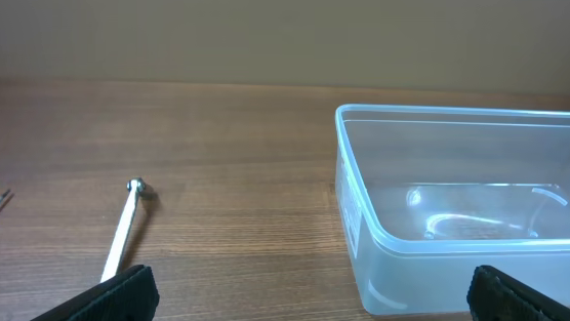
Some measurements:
The lateral offset of the silver wrench at pixel (121, 239) from the gripper fingertips is 16.8 cm to the left.
To be level with the silver wrench at pixel (121, 239), the gripper must still advance 15.7 cm.
The forward distance from the fingertips along the gripper's pointing direction to the tub at pixel (417, 276) is 9.2 cm.
Relative to the gripper, the tub at pixel (417, 276) is on the right.
